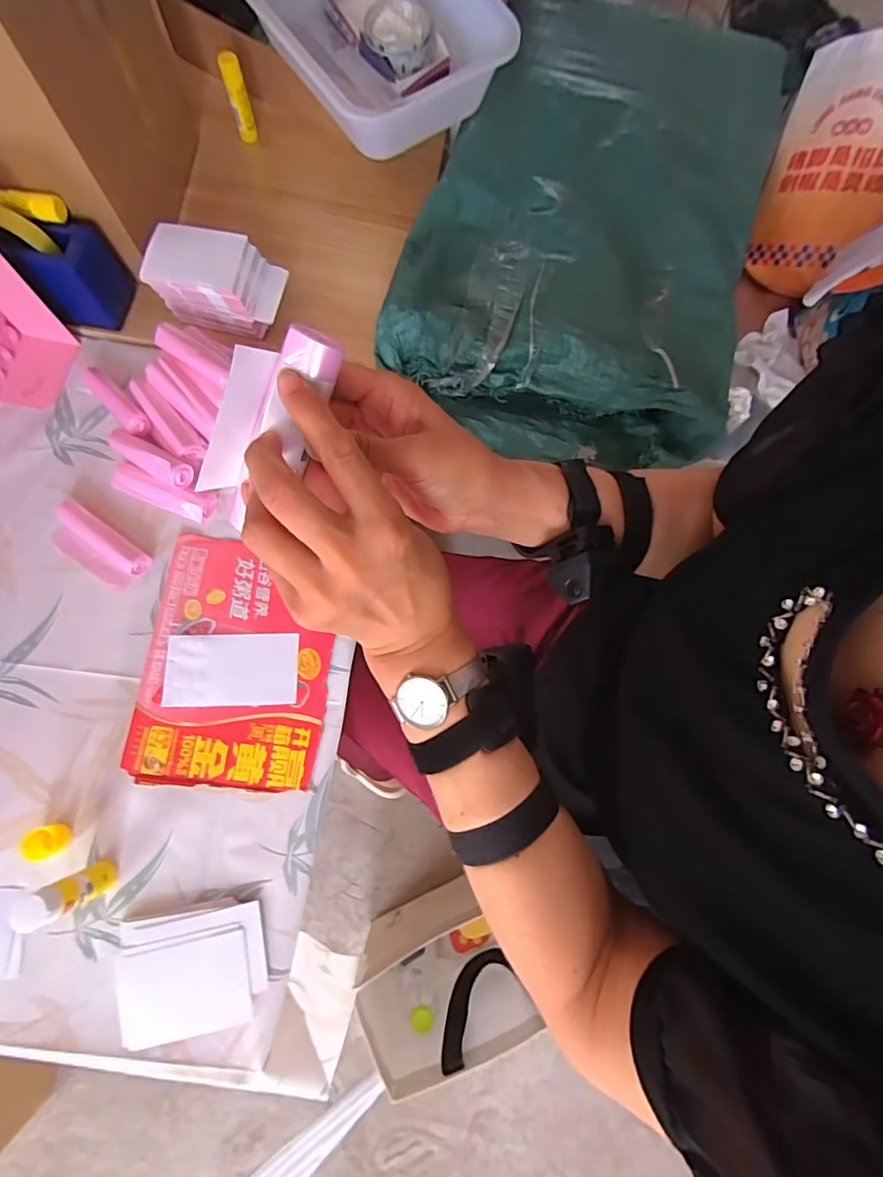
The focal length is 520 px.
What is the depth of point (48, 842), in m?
0.508
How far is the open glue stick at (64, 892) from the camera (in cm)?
47.3
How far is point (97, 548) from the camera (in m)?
0.577
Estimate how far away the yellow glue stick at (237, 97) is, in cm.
72.9
